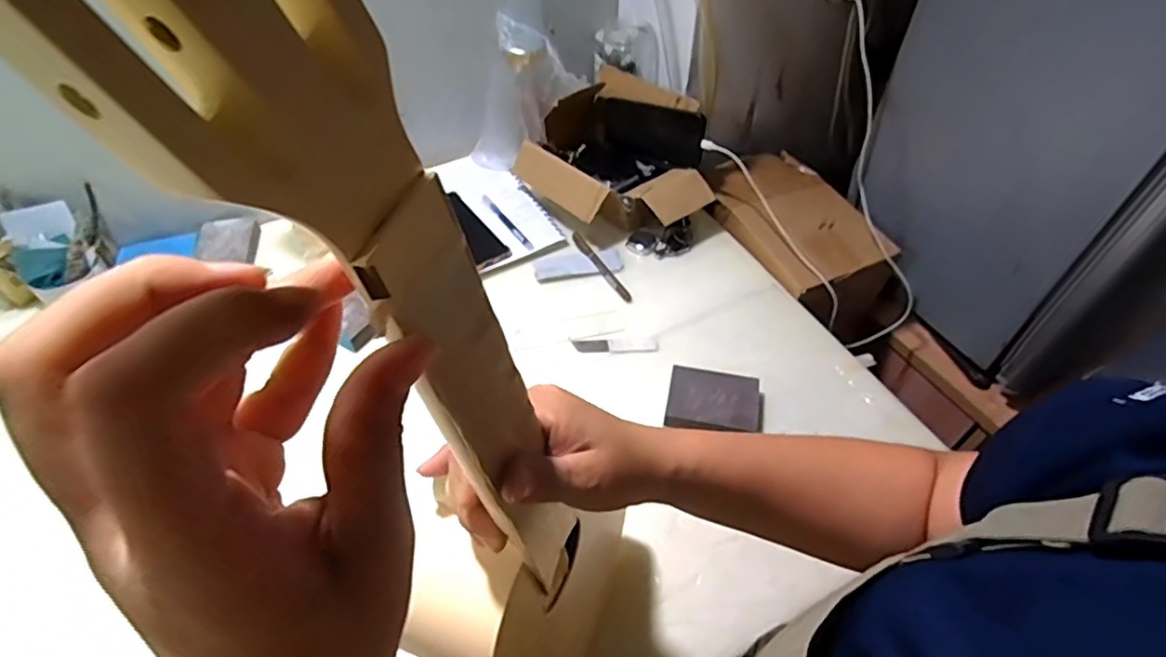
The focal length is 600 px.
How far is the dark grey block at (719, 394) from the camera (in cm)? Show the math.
Edges: (667, 396), (763, 408)
Real size across the line of sight ≈ 10.5 cm
Apparent size = sqrt((763 - 667)^2 + (408 - 396)^2) = 97 px
Depth = focal length * real size / apparent size = 600 * 10.5 / 97 = 64.9 cm
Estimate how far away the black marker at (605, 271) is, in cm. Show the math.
Edges: (573, 233), (631, 302)
Real size across the line of sight ≈ 12.0 cm
Apparent size = sqrt((631 - 573)^2 + (302 - 233)^2) = 90 px
Depth = focal length * real size / apparent size = 600 * 12.0 / 90 = 80.0 cm
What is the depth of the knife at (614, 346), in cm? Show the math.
Edges: (574, 347), (658, 345)
Real size across the line of sight ≈ 10.1 cm
Apparent size = sqrt((658 - 574)^2 + (347 - 345)^2) = 84 px
Depth = focal length * real size / apparent size = 600 * 10.1 / 84 = 72.1 cm
